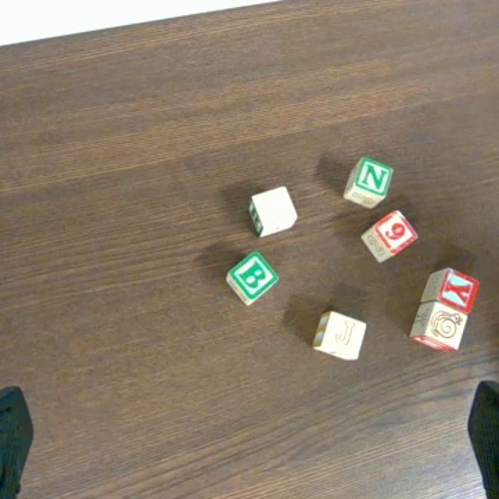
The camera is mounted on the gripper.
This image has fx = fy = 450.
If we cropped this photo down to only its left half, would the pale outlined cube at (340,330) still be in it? No
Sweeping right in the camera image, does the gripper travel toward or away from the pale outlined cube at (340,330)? Toward
